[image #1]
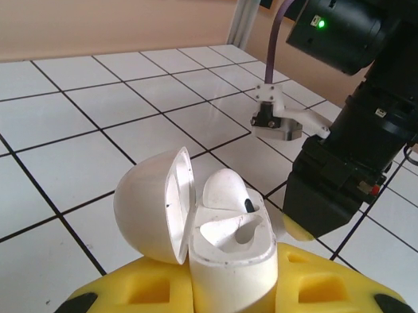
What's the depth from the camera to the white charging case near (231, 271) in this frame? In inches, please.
2.5 inches
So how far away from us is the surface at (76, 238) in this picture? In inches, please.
11.0 inches
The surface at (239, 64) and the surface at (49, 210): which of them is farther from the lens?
the surface at (239, 64)
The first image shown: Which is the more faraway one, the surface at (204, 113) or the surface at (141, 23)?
the surface at (141, 23)
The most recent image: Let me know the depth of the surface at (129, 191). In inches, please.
2.8 inches
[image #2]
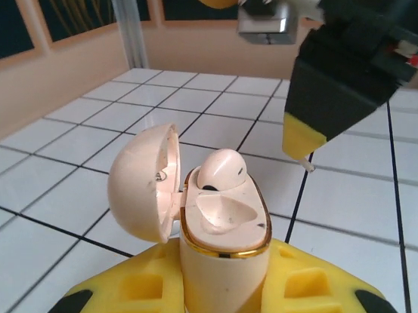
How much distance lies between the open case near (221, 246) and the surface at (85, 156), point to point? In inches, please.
16.9 inches
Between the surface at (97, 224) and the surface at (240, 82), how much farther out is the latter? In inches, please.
12.5 inches
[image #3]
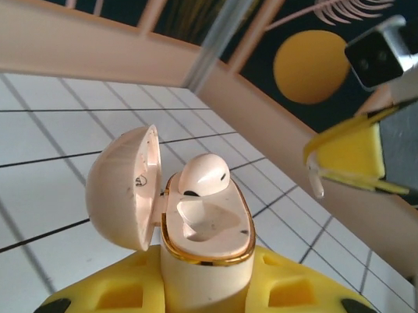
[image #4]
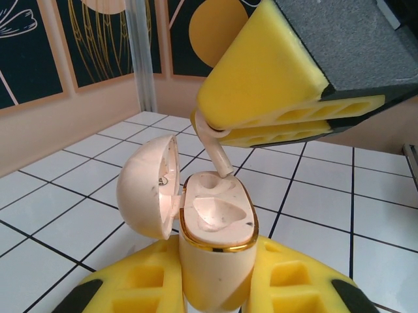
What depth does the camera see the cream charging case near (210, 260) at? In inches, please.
2.7 inches
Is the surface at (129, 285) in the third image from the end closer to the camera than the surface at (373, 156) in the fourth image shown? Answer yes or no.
yes
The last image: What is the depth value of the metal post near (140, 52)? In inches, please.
30.9 inches
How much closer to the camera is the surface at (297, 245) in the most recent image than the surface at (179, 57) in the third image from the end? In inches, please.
18.0 inches
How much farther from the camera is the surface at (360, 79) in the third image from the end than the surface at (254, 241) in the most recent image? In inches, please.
4.4 inches
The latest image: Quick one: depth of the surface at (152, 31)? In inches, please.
29.9 inches
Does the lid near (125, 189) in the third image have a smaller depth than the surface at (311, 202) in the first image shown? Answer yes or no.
yes
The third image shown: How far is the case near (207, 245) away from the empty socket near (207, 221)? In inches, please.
0.5 inches
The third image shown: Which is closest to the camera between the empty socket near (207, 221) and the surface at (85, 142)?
the empty socket near (207, 221)
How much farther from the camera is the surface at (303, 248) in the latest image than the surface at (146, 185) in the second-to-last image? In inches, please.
9.6 inches
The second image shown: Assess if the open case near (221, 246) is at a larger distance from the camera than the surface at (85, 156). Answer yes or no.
no
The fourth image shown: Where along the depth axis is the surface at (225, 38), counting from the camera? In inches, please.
26.6 inches
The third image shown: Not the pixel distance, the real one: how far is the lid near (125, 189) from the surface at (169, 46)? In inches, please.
29.7 inches
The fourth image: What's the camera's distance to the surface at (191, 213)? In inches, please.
3.0 inches
